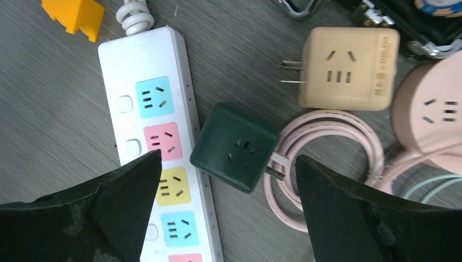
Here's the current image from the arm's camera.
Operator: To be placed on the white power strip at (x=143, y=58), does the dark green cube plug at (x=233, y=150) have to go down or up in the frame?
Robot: Up.
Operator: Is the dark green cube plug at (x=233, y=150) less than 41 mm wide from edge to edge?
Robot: No.
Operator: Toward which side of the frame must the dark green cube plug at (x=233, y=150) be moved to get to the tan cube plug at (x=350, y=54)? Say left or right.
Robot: Right.
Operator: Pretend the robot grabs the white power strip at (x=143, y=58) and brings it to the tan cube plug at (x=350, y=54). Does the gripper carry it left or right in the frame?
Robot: Right.
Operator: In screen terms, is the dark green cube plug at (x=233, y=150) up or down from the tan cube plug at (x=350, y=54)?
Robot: Down.
